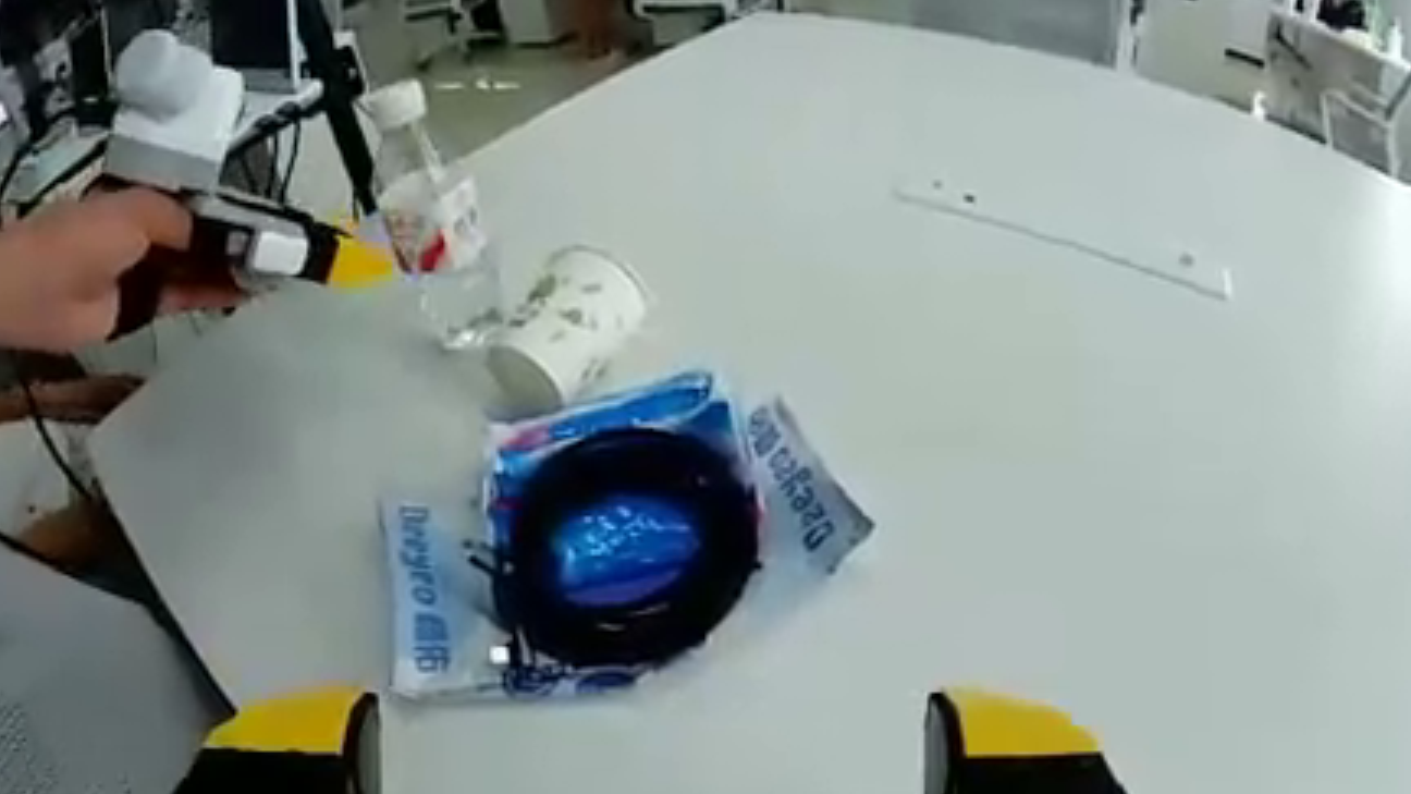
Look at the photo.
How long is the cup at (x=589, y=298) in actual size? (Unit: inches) 4.0 in end to end.
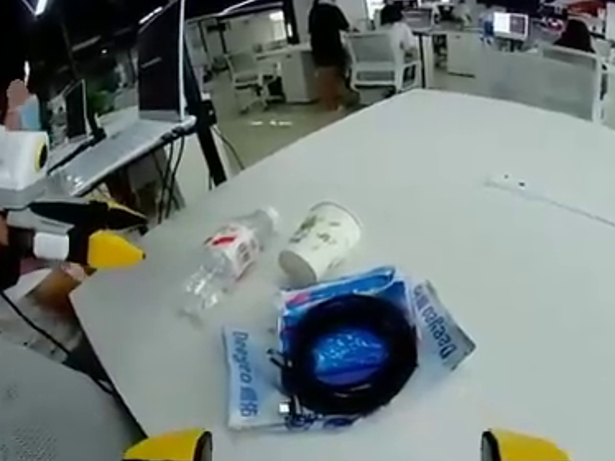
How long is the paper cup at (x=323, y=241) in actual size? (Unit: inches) 3.9 in end to end.
